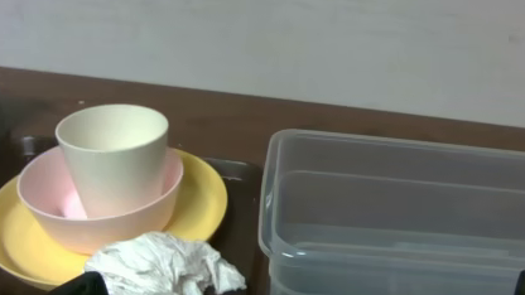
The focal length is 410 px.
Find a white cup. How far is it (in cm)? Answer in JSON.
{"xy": [111, 135], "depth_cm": 31.6}
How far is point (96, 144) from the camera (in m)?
0.308
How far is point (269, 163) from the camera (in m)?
0.268
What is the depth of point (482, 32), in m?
0.556
